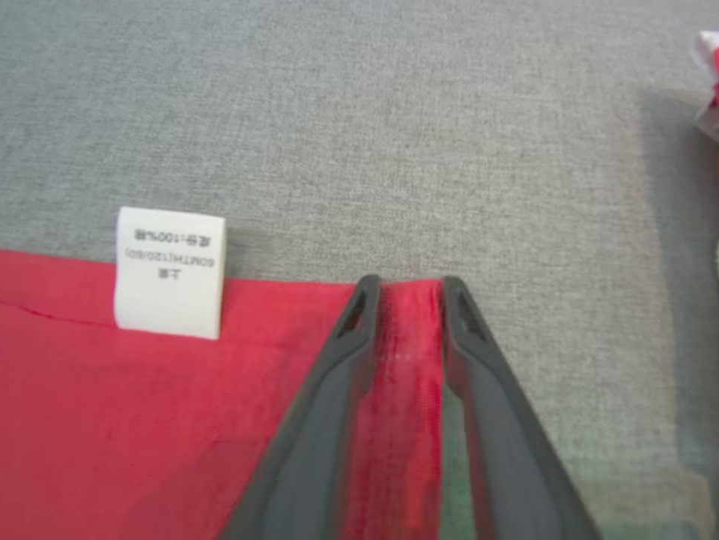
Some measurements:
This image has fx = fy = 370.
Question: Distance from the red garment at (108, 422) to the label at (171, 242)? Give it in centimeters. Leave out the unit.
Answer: 4.8

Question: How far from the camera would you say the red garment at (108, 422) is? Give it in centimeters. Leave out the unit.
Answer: 8.8

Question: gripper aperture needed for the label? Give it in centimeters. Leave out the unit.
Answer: 2.6

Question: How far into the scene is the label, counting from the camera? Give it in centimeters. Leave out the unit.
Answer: 8.8

